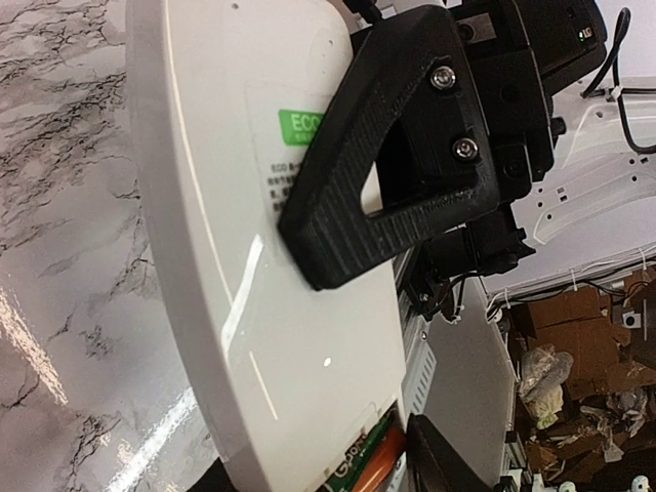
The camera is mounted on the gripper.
> If I'm looking through this camera, how far away is point (573, 443)? Measure in metres. Number only.
2.359
> Depth reading at the orange battery located at (378, 457)? Measure in metres. Number only.
0.078
> Say the depth of point (64, 41). Measure in metres. Number only.
0.149
